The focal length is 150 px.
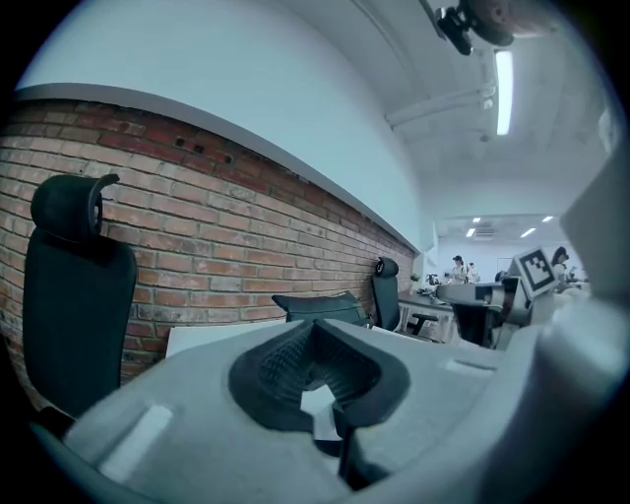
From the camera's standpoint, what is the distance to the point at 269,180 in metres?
0.592

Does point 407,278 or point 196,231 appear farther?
point 407,278

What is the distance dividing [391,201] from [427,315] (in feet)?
3.650

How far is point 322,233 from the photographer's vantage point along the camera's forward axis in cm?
81.5

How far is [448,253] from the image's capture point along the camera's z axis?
4495mm

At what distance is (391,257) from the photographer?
1586 millimetres

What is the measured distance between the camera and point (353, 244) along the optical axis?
3.385ft

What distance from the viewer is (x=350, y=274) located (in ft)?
3.340

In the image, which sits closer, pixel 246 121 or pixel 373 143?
pixel 246 121

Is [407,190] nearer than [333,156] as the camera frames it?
No

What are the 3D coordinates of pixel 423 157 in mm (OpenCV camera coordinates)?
(2011, -1705, 2102)

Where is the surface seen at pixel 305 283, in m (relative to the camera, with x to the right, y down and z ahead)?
(-0.044, 0.175, 0.742)

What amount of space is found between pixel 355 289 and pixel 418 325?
79.1 centimetres

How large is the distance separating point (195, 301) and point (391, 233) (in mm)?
1636

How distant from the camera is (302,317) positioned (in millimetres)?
304

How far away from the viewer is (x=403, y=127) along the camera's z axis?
4.487 feet

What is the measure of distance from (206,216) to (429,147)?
3.151 m
